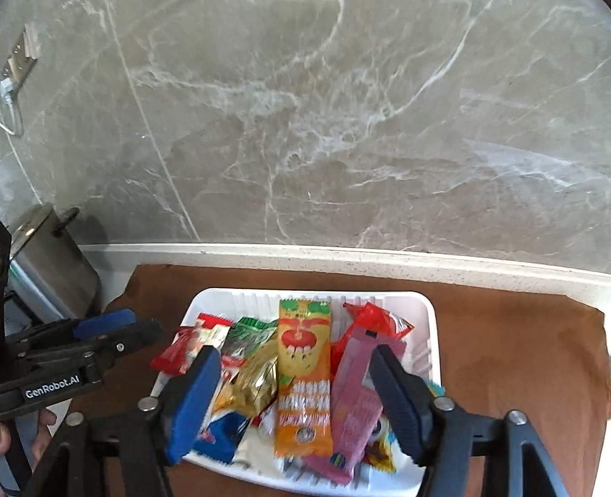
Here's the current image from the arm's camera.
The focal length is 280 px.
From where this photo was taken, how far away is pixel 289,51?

Estimated at 0.176 metres.

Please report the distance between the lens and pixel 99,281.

Approximately 0.388 metres.

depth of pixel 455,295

About 0.261 metres.

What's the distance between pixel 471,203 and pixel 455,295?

roughly 0.100 metres

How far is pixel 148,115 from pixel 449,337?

I'd say 0.395 metres.

